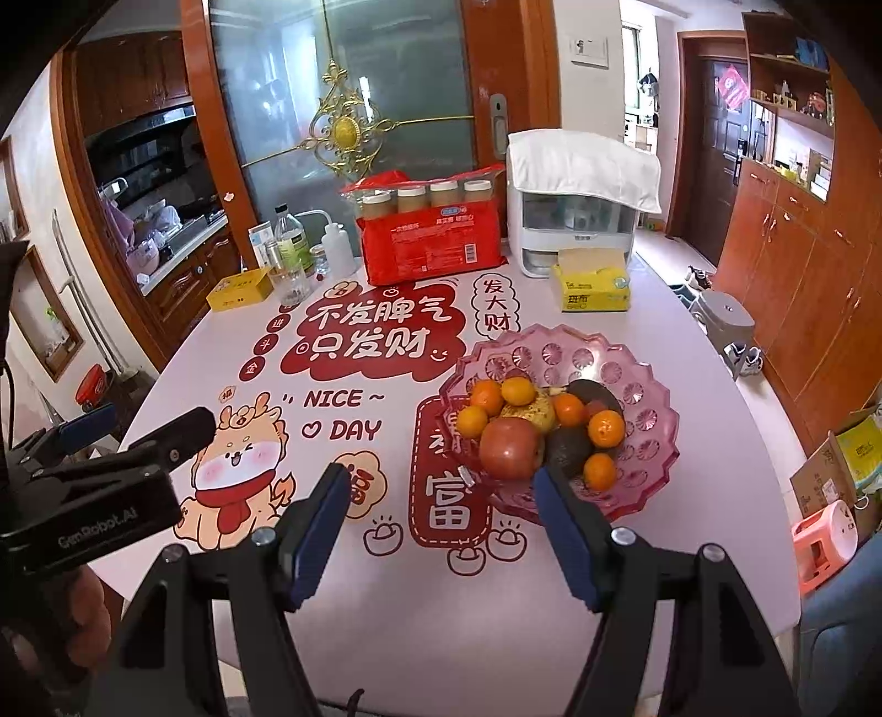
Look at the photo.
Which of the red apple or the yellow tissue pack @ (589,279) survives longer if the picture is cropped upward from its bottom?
the yellow tissue pack
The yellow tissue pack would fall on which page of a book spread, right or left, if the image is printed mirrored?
left
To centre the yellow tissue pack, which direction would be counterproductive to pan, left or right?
left
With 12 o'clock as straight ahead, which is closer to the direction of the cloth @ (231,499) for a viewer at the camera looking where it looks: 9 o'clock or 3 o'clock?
9 o'clock
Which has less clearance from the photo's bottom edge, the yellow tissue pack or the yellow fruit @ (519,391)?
the yellow fruit
